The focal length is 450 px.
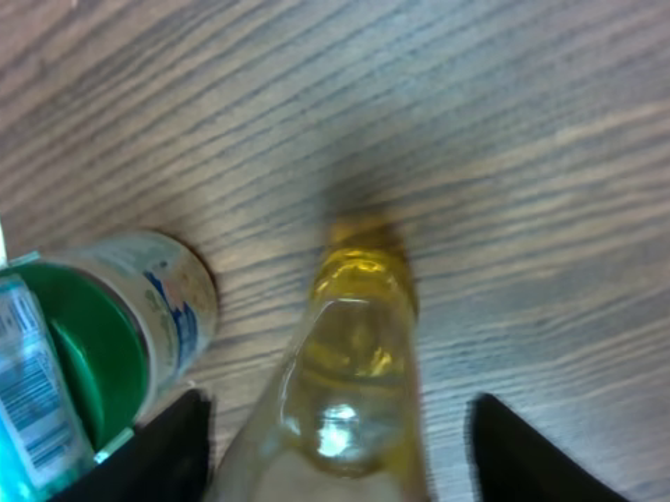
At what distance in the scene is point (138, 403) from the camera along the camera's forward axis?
14.5cm

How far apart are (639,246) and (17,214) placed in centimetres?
27.1

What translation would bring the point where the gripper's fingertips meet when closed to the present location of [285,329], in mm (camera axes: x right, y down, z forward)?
(-26, 1, 111)

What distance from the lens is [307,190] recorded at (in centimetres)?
19.0

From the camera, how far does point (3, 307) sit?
0.365ft

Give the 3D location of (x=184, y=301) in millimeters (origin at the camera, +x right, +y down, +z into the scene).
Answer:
(-57, 19, 174)

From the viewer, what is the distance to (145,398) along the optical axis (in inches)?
5.89

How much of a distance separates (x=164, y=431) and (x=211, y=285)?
12.5cm

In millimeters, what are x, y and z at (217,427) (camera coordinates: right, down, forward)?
(-58, 87, 224)

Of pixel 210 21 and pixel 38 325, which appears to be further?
pixel 210 21

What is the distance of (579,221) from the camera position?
0.176 m

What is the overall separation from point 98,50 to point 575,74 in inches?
7.50

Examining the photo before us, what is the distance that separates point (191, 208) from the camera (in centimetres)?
20.0

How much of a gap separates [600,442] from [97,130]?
26.1 cm

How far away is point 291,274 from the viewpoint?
0.200 m

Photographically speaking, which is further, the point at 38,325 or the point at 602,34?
the point at 602,34

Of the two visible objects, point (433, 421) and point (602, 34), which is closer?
point (602, 34)

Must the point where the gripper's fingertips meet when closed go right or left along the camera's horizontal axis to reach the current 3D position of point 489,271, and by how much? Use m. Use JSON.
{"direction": "right", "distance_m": 0.060}

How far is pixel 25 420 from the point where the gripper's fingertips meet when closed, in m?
0.079

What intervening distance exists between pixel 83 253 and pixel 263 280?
0.072 metres

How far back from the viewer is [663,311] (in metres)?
0.179

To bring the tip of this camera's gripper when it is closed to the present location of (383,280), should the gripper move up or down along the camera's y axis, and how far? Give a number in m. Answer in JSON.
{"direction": "up", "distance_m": 0.023}

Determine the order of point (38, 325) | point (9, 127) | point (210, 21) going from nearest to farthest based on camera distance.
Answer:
1. point (38, 325)
2. point (210, 21)
3. point (9, 127)

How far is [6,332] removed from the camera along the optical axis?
0.361ft

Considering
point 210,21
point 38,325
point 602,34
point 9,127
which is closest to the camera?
point 38,325

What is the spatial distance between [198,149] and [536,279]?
151 millimetres

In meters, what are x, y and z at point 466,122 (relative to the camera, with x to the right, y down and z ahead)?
(0.052, -0.050, 0.174)
